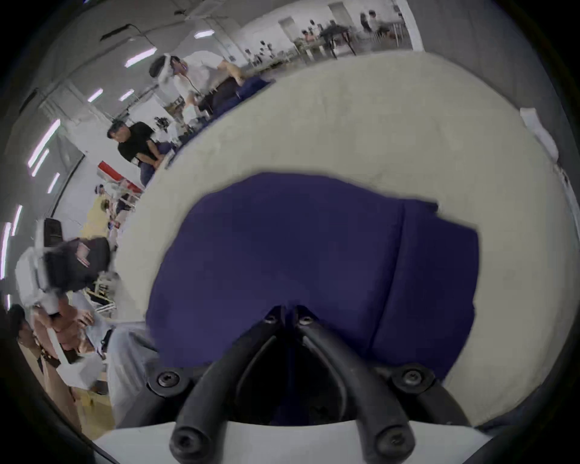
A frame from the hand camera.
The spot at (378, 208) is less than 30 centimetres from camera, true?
yes

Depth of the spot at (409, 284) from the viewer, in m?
Estimated at 0.091 metres.

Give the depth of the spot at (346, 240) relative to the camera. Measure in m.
Its depth is about 0.123 metres.

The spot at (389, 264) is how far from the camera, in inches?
I'd estimate 4.0 inches.

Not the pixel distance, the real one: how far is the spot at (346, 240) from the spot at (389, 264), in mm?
They're about 36 millimetres apart.

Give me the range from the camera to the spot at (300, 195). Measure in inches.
The spot at (300, 195) sits about 6.5 inches away.

